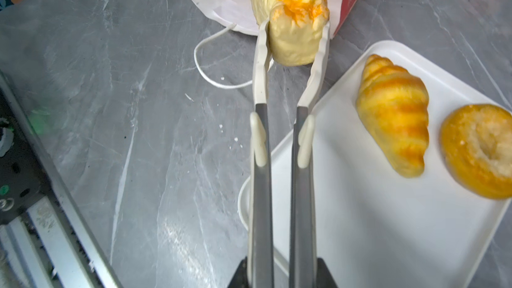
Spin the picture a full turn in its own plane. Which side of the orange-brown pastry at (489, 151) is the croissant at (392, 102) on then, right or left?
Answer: Left.
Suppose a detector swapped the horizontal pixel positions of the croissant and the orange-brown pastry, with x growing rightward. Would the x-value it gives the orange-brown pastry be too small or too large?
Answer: Too small.
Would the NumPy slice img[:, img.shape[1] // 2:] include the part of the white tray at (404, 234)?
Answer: Yes.
